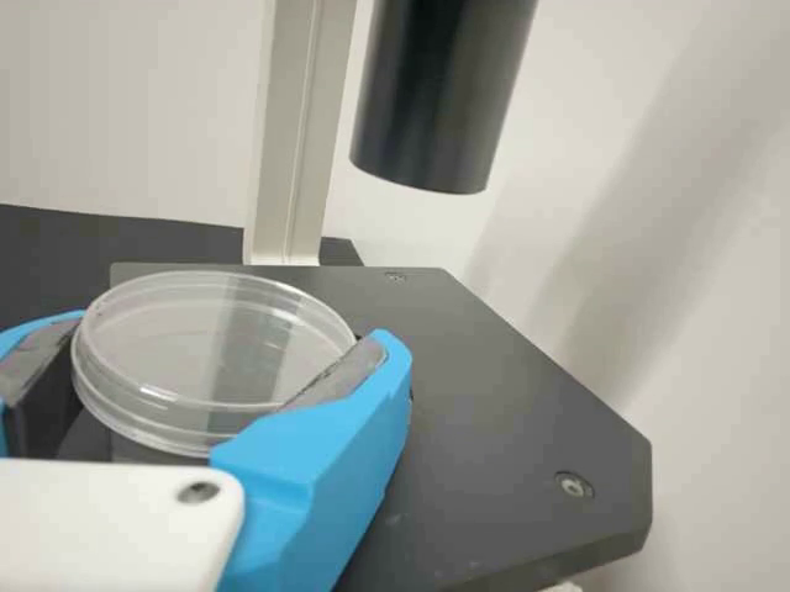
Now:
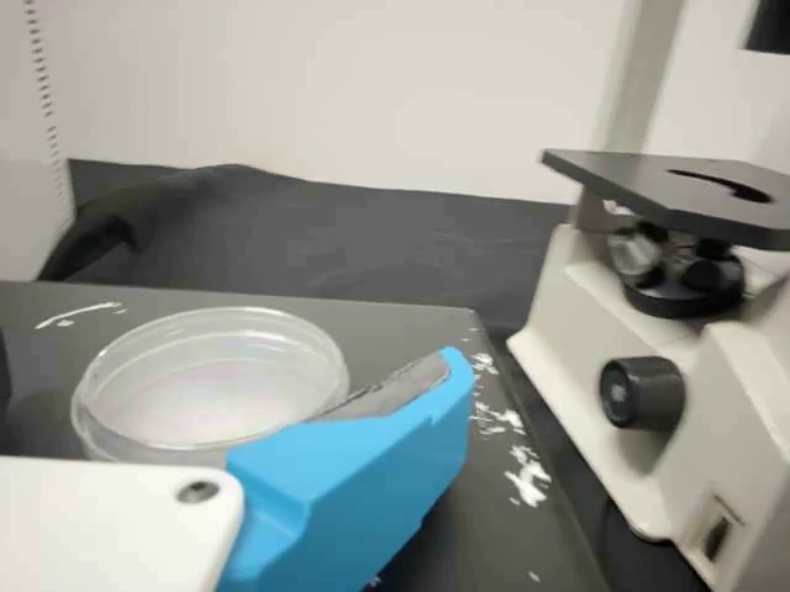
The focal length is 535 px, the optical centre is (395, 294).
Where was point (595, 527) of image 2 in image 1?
out of view
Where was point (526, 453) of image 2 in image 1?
moved
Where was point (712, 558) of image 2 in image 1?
out of view
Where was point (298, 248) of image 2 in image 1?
out of view
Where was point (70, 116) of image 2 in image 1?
out of view
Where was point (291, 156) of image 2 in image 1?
out of view
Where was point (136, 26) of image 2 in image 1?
out of view
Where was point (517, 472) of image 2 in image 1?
moved
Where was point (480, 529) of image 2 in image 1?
moved
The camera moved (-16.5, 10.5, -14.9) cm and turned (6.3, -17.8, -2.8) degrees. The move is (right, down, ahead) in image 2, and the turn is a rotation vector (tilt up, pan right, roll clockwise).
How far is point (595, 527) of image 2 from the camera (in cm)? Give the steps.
In image 1: out of view, so can't triangulate
Estimated depth ≈ 31.4 cm
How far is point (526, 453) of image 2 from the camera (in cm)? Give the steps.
In image 1: it moved, so can't triangulate
Estimated depth ≈ 18.8 cm
